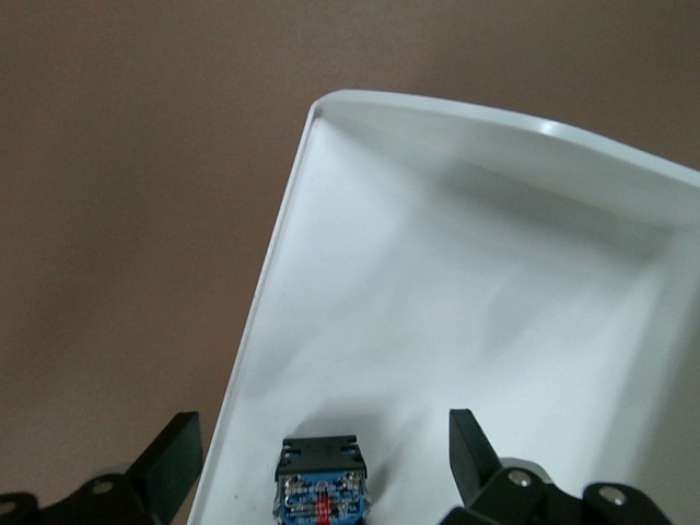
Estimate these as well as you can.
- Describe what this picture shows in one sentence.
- A wrist-camera view shows two black gripper fingers around a small blue and black electronic-looking part in a white tray on a brown surface.
- Is the point at x=502, y=329 at less than 50 cm from the camera?
- Yep.
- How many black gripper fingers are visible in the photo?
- Two gripper fingers
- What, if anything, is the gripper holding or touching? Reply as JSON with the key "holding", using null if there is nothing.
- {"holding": null}
- Find the distance between the point at x=131, y=400 and the camera. Answer in centimeters.
- ~32.0 cm.
- Which is more close to camera, the point at x=392, y=84 or the tray floor at pixel x=459, y=295?
- The tray floor at pixel x=459, y=295.
